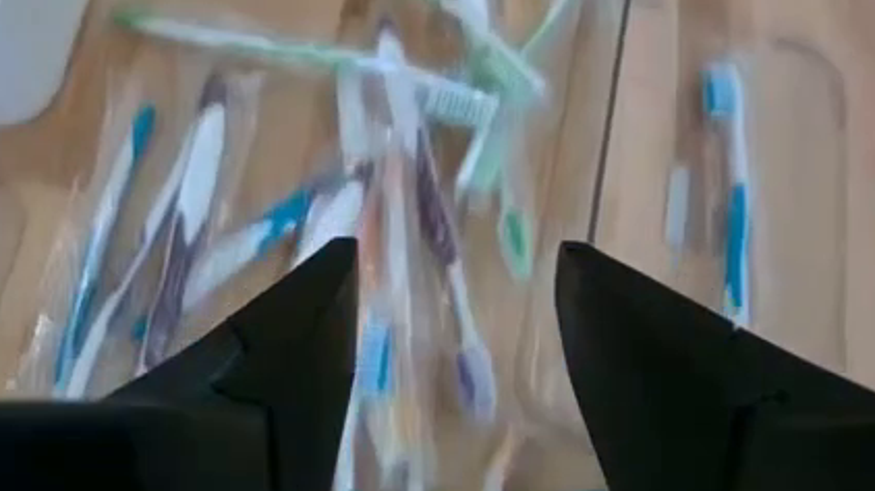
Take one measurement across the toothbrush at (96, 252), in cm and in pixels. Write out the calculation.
Physical size ≈ 12.0 cm
Edges: (54, 381), (145, 103)
Apparent size = √((145 − 54)² + (381 − 103)²) = 293 px
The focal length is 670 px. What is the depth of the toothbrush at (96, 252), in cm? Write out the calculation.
Depth = focal length × physical size ÷ apparent size = 670 × 12.0 ÷ 293 = 27.4 cm
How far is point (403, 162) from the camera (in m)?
0.298
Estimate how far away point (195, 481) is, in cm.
4.2
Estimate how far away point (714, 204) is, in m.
0.322
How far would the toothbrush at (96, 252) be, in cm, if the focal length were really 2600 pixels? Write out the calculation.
Depth = focal length × physical size ÷ apparent size = 2600 × 12.0 ÷ 293 = 106.5 cm
